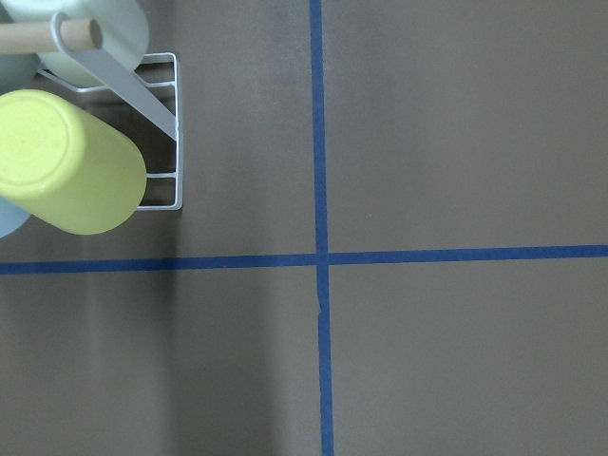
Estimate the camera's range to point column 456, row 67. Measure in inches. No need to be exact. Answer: 15 inches
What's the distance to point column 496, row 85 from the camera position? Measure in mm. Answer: 372 millimetres
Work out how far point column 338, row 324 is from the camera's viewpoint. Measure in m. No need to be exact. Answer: 0.36 metres
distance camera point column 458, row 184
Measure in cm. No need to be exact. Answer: 37 centimetres
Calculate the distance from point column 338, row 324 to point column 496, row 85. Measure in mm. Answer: 242 millimetres
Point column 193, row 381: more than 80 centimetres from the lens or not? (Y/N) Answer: N
